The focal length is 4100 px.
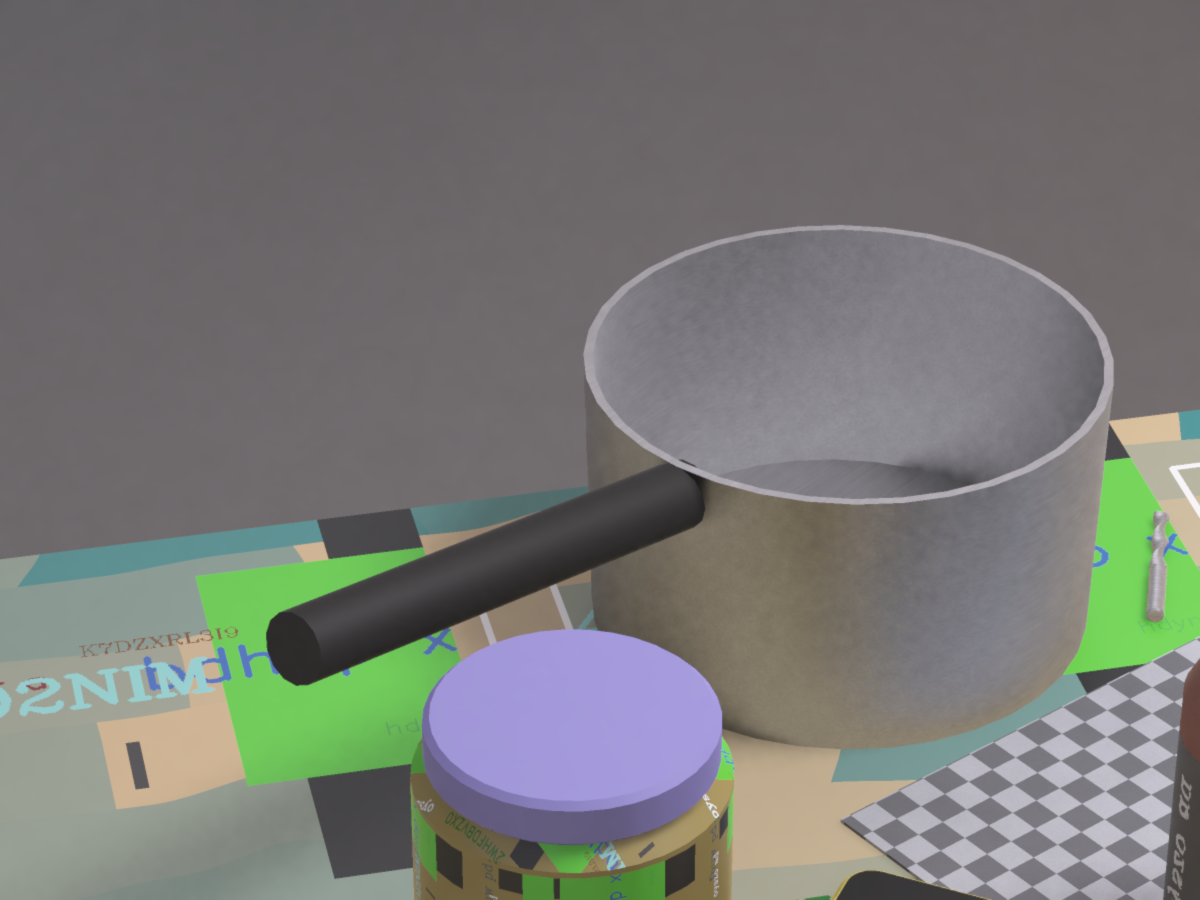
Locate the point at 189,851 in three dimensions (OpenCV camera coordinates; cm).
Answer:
(-12.6, 12.3, 125.4)

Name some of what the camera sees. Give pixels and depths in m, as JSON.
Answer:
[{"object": "pot", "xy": [815, 414], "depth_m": 1.421}]

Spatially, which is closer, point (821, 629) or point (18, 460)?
point (821, 629)

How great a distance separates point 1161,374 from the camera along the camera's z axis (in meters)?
2.978

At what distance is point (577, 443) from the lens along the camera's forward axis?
9.518ft

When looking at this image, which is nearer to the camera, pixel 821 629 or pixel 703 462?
pixel 821 629

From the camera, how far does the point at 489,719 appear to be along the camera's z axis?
44.07 inches

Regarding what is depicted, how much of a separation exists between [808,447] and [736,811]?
19.6 cm

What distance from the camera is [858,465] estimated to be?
4.684ft

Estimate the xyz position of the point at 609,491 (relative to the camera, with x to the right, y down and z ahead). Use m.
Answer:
(0.003, 0.013, 1.240)

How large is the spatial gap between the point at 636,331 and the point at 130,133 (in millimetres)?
1973

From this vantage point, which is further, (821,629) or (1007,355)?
(1007,355)

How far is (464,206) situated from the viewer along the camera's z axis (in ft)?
10.450

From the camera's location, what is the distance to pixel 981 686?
4.255 ft

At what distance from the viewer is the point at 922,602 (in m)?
1.268

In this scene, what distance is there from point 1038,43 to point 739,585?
2.201m

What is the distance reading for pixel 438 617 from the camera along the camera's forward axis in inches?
46.27

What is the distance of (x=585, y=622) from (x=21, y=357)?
66.92 inches
